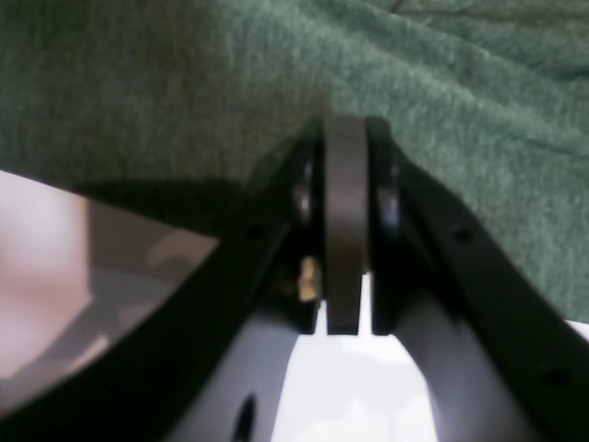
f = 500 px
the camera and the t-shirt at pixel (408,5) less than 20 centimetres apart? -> Yes.
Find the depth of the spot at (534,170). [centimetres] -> The camera is 13.4 centimetres from the spot at (534,170).
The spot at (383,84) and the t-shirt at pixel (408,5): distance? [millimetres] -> It comes to 29 millimetres.
